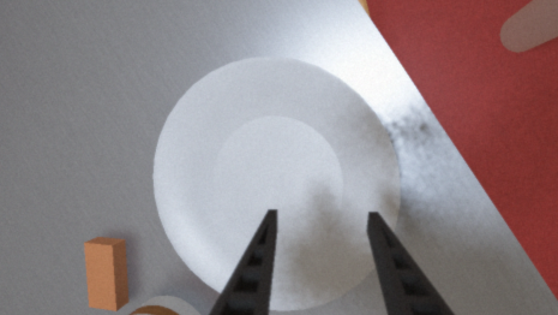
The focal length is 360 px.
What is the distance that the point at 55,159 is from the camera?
0.996 feet

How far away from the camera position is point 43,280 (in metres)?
0.32

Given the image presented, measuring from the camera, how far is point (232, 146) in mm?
254

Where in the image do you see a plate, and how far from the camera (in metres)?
(281, 162), 0.245 metres

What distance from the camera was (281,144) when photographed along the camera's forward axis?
0.24 m

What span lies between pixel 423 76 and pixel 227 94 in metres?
0.81

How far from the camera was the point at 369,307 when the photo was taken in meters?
0.24

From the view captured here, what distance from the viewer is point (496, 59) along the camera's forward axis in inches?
34.03

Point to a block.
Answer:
(107,273)

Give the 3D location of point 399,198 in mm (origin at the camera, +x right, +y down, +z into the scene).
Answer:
(71, 24, 208)

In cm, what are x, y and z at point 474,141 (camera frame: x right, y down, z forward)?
(50.7, -4.2, 89.9)

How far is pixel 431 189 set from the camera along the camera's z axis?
0.22m

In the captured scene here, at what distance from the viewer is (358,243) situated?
0.739ft

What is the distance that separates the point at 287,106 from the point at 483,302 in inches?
7.02
